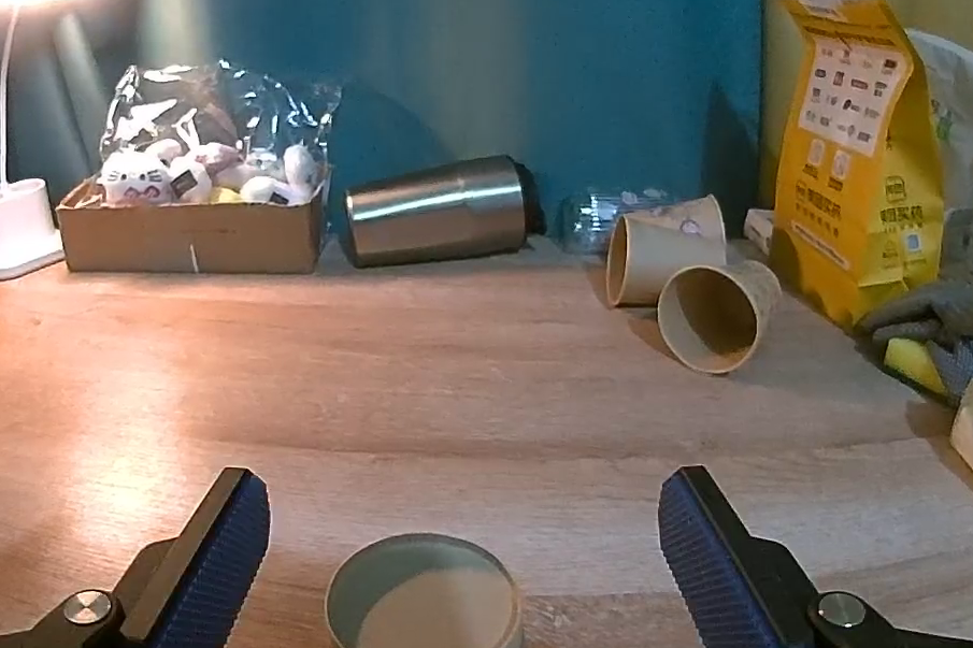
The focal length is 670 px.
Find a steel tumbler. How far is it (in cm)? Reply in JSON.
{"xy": [442, 211], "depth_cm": 56.2}
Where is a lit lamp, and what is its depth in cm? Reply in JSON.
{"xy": [17, 230], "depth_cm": 56.3}
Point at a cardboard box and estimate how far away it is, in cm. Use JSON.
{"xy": [195, 230], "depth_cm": 54.3}
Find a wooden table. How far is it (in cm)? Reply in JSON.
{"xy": [474, 413], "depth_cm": 38.6}
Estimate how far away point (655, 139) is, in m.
0.622
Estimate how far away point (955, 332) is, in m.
0.352
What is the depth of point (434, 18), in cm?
57.9
